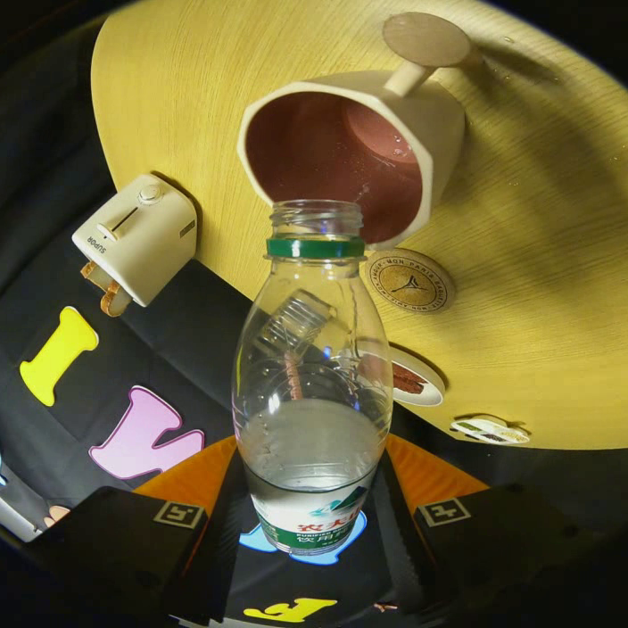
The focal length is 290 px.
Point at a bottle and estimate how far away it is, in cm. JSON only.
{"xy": [312, 381], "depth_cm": 8.8}
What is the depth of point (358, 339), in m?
0.091
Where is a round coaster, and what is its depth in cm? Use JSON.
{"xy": [411, 281], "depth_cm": 28.9}
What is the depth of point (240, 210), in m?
0.347
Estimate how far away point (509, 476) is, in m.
0.692
